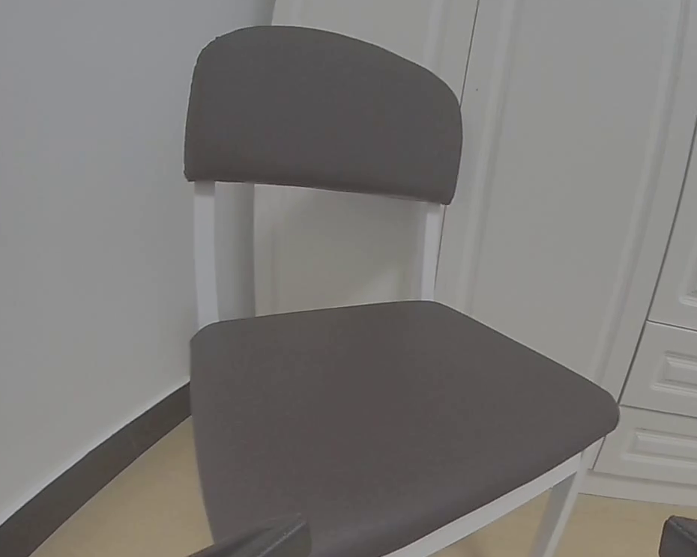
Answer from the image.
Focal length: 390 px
Judging by eye, pixel (434, 29) is 61.2 cm from the camera.
The Euclidean distance from pixel (423, 216) to pixel (565, 338) measures 34.1 cm.
From the viewpoint of this photo, pixel (423, 216) is 62.1 cm away.
Along the camera's viewing axis, pixel (565, 338) is 62.6 cm out.
